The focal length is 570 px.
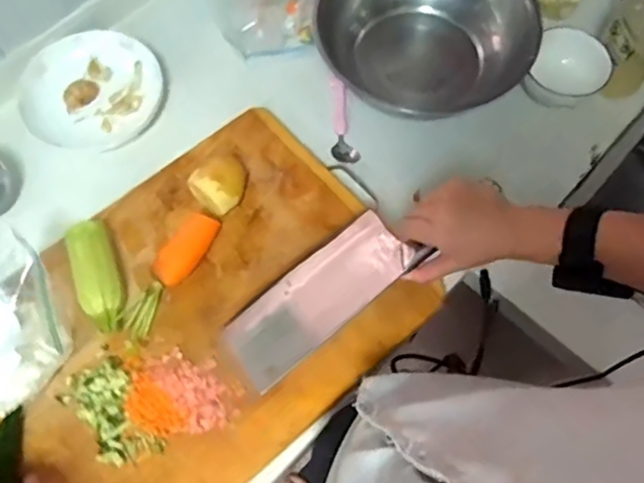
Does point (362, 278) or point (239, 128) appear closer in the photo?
point (362, 278)

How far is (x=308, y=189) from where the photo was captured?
0.73 metres

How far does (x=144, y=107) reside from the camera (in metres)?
0.79

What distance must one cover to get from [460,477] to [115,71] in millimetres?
718

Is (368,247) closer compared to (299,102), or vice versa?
(368,247)

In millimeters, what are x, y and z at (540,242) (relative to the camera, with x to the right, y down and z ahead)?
(196, 1, 506)

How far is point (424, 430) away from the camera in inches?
16.56

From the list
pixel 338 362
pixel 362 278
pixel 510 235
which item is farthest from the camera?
pixel 338 362

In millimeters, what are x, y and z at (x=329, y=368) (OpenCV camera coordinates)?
(9, 144, 640)

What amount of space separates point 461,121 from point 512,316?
0.907 feet

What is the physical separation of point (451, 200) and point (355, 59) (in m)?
0.34

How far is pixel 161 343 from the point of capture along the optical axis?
2.121 feet

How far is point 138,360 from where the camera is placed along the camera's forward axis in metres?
0.63

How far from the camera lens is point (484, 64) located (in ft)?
2.62

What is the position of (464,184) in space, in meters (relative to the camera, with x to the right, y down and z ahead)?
(0.136, -0.055, 0.539)

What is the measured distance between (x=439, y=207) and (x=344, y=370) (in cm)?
22.5

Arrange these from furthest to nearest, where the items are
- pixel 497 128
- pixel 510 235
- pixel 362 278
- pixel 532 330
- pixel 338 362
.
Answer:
pixel 497 128, pixel 532 330, pixel 338 362, pixel 362 278, pixel 510 235

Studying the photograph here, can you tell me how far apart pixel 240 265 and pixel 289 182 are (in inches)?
5.02

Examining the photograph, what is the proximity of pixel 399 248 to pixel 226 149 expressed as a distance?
29.9cm

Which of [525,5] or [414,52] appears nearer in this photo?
[525,5]

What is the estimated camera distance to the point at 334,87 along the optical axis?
0.79m

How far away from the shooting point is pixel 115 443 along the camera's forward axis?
59.5 centimetres

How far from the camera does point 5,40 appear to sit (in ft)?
3.02
